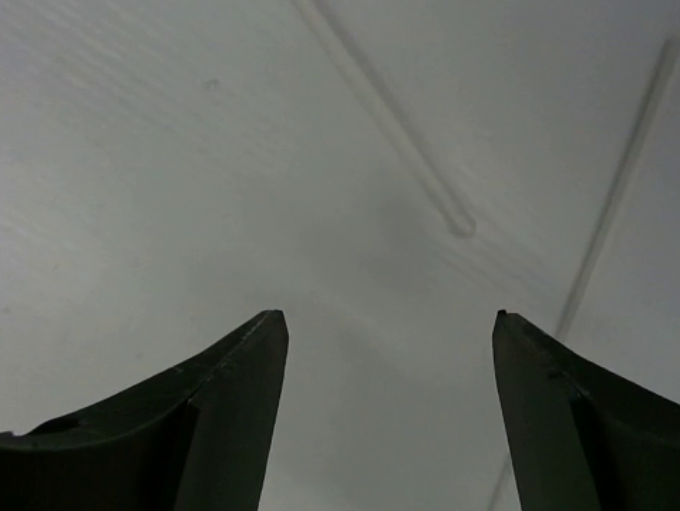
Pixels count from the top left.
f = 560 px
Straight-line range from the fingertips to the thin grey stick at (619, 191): 11.6 cm.
